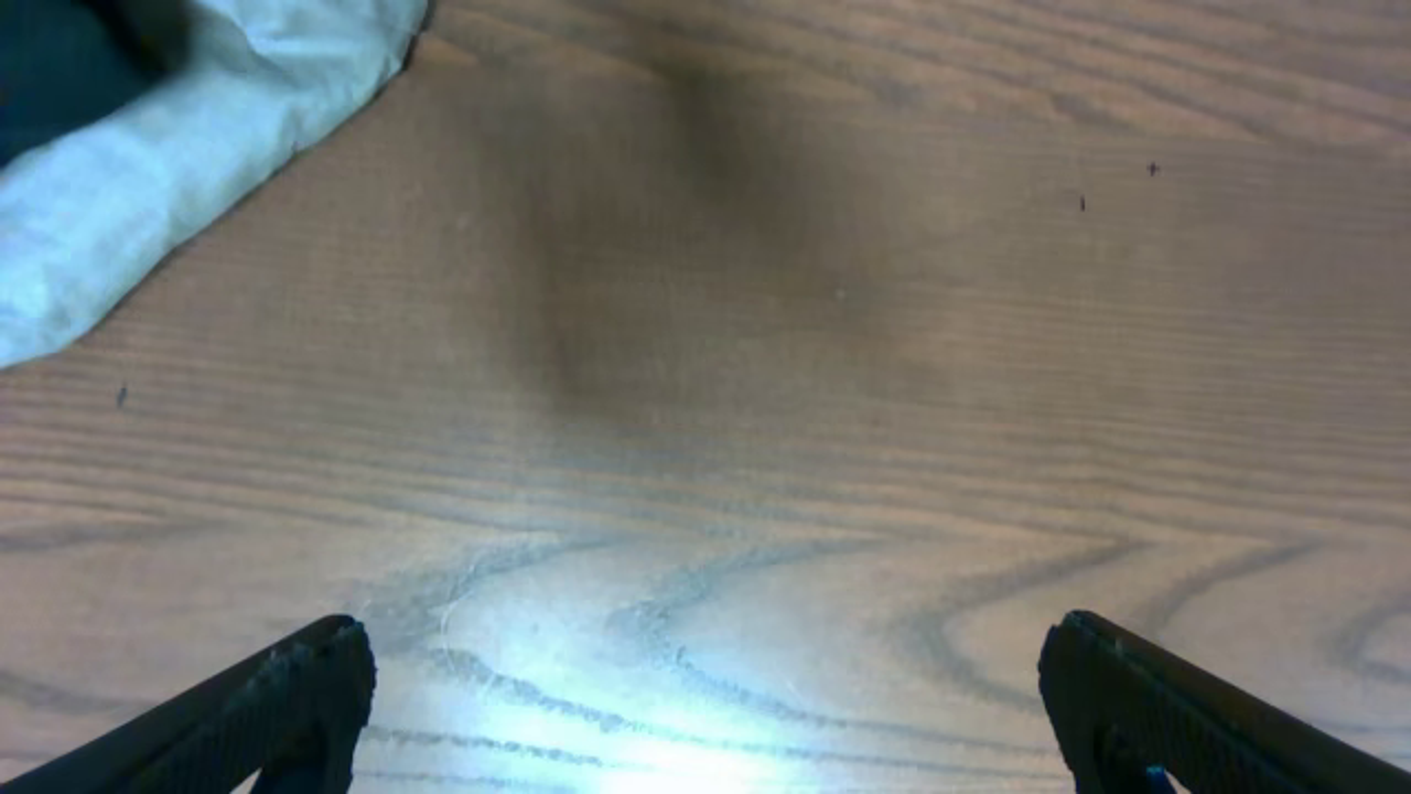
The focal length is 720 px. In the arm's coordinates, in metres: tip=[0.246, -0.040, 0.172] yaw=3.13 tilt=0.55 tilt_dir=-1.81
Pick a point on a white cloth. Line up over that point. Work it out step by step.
White cloth: at (115, 190)
Going straight down, the gripper lands at: (641, 524)
Error right in the image ≈ -0.171 m
Error up in the image ≈ 0.109 m
Image right, in the arm's axes = (cos(yaw), sin(yaw)) = (cos(3.13), sin(3.13)) = (-1.000, 0.012)
Image up, in the arm's axes = (-sin(yaw), cos(yaw)) = (-0.012, -1.000)
Move = error right × image right + error up × image up = -0.171 × (-1.000, 0.012) + 0.109 × (-0.012, -1.000) = (0.170, -0.111) m
Target = tip + move = (0.246, -0.040) + (0.170, -0.111) = (0.416, -0.151) m
Length of the move = √(0.170² + (-0.111)²) = 0.203 m
Lined up already (within 0.02 m)? 0.203 ≥ 0.02, so no
